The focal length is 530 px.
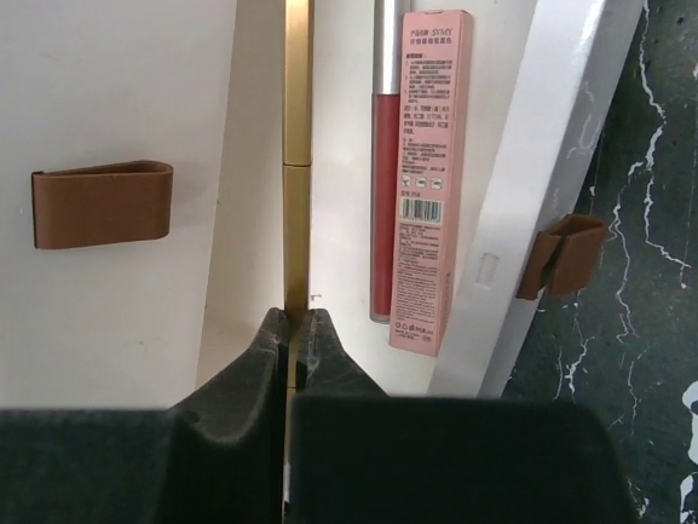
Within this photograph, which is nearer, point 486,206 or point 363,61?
point 486,206

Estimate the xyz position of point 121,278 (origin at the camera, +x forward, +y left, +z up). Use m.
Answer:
(0.157, 0.070, -0.005)

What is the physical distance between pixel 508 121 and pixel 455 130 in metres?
0.06

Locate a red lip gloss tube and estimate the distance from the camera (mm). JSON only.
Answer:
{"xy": [386, 156], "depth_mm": 199}

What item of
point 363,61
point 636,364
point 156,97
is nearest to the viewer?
point 156,97

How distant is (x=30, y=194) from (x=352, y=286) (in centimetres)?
14.2

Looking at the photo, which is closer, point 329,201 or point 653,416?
point 329,201

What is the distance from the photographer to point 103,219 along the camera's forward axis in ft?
0.44

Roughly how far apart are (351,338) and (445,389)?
0.10 metres

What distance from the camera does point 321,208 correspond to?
23.6cm

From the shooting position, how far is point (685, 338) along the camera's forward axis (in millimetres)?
252

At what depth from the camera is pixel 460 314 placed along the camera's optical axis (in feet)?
0.48

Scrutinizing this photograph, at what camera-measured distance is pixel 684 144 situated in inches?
9.16

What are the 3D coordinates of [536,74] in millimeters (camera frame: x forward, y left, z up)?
(119, -42, 42)

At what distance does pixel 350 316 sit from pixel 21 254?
0.14 m

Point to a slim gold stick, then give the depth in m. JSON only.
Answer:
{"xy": [298, 144], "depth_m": 0.116}

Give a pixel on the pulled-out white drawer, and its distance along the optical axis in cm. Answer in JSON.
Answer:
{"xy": [345, 35], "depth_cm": 20.7}

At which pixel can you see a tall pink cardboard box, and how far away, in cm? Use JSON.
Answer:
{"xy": [434, 180], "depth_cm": 19.2}

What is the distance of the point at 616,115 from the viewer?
243 millimetres

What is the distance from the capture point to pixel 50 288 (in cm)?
13.7

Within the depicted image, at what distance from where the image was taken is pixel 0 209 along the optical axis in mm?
117
